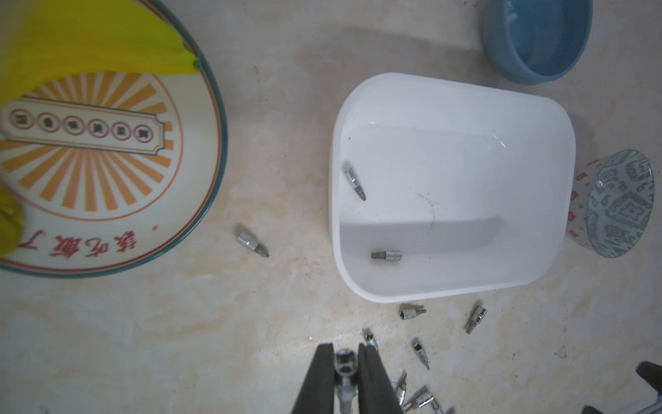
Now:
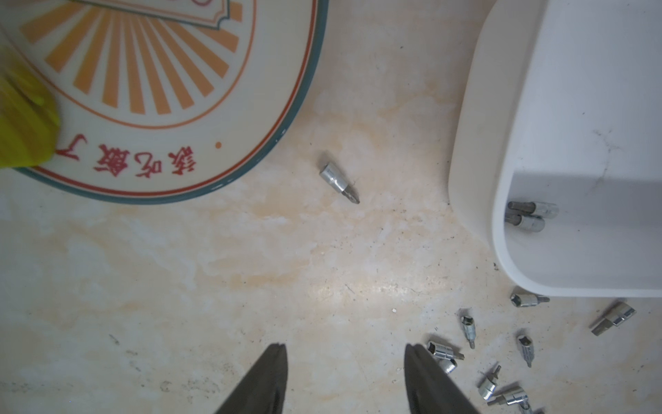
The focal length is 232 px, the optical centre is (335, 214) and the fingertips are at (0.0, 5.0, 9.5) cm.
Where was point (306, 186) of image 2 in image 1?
[227, 248]
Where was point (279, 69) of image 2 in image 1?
[199, 176]
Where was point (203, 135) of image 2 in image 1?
[143, 221]
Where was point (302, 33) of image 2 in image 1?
[213, 154]
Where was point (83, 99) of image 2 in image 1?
[46, 205]
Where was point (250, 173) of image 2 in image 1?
[181, 244]
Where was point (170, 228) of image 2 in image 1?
[112, 294]
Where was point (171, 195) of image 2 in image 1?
[115, 267]
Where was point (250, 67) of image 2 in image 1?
[179, 176]
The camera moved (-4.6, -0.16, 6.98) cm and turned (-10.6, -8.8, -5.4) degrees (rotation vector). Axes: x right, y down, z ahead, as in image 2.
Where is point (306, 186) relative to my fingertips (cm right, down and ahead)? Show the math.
Match in image 1: (227, 248)
Lens distortion: small
With the camera's turn undone = (227, 248) rotated by (10.6, 8.8, 5.4) degrees = (268, 196)
Parallax in x = 268 - 306 = -38 px
Pixels from centre = 268 - 335 = -67 px
Depth = (focal length * move right - pixels from centre * move ahead) / parallax = (232 * (-4.6) - (-67) * 6.98) / (-38) = (-1067.2 - (-467.66)) / (-38) = -599.54 / (-38) = 15.8 cm
Right of the camera = (x - centre x) * depth / focal length = (306 - 335) * 15.8 / 232 = -2.0 cm
Down from the camera = (y - centre y) * depth / focal length = (186 - 214) * 15.8 / 232 = -1.9 cm
From the fingertips = (right, down, depth) - fingertips = (-2.0, -1.9, 15.8) - (0.0, 5.0, 9.5) = (-2.0, -6.9, 6.3) cm
Between the fingers? no
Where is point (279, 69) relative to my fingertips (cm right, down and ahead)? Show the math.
Match in image 1: (199, 176)
Lens distortion: small, but non-square pixels can throw off triangulation
Estimated depth ~ 12.1 cm
Right of the camera ~ -3.0 cm
Down from the camera ~ -7.1 cm
From the fingertips = (right, down, depth) - fingertips = (-3.0, -7.1, 12.1) - (0.0, 5.0, 9.5) = (-3.0, -12.1, 2.6) cm
Between the fingers? no
